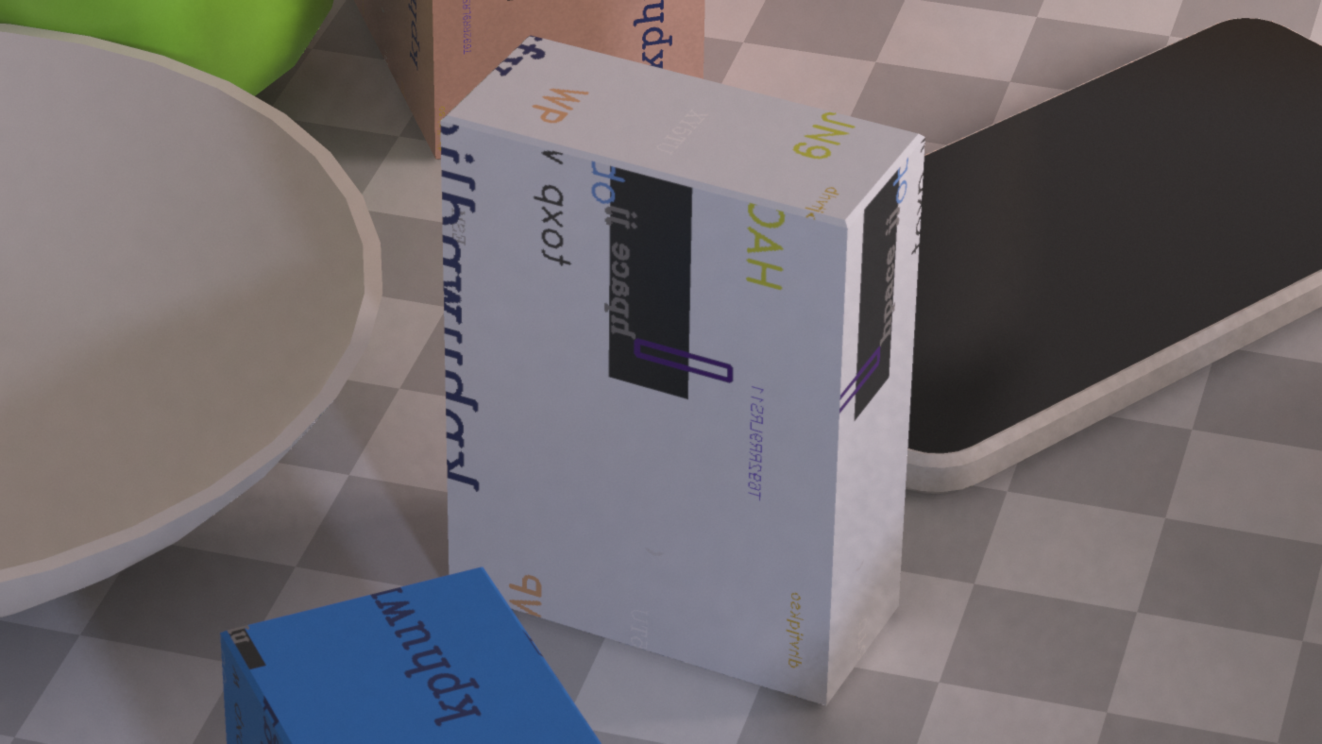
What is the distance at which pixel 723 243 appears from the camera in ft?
2.050

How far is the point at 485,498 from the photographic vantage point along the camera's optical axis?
0.673m

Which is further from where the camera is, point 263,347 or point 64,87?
point 64,87

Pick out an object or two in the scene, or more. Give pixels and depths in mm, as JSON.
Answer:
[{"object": "phone", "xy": [1112, 245], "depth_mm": 762}]

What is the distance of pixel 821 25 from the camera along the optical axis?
2.770 feet

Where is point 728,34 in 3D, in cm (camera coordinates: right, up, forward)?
(1.3, 6.7, 84.1)

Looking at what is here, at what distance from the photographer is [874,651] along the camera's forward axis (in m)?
0.676

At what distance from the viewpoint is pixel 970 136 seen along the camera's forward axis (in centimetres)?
79.3

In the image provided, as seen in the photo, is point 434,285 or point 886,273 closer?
point 886,273

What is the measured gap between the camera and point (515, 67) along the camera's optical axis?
64.9cm

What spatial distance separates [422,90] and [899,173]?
0.627 feet

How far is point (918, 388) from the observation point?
0.723 meters

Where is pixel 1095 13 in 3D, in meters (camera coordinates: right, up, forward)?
(0.088, 0.072, 0.850)

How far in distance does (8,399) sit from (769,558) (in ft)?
0.491

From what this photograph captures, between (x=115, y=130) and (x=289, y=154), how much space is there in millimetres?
41

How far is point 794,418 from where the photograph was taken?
2.087 feet

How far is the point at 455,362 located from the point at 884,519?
0.237ft
